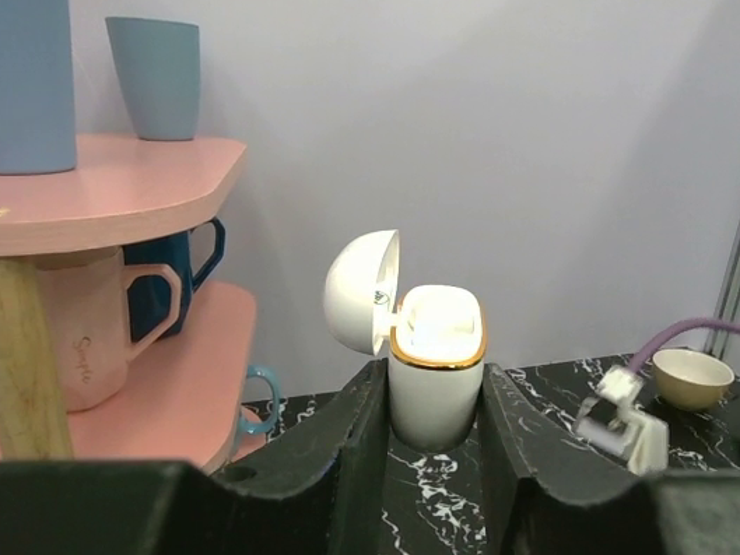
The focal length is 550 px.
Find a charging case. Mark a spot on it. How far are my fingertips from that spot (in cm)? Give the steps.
Where the fingertips would meet: pixel (432, 373), depth ≈ 14.9 cm
Charging case: pixel (435, 336), depth ≈ 12.3 cm
Forward = object depth − fingertip depth = 12.3 − 14.9 = -2.6 cm
Right of the fingertips ≈ 0.1 cm
Down from the fingertips ≈ -1.2 cm
Total distance = √(forward² + right² + down²) = √((-2.6)² + 0.1² + (-1.2)²) = 2.9 cm
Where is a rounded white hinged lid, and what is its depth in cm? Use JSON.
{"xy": [361, 280], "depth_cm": 11.9}
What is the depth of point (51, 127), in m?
0.328
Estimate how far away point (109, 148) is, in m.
0.457
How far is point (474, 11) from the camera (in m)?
0.664
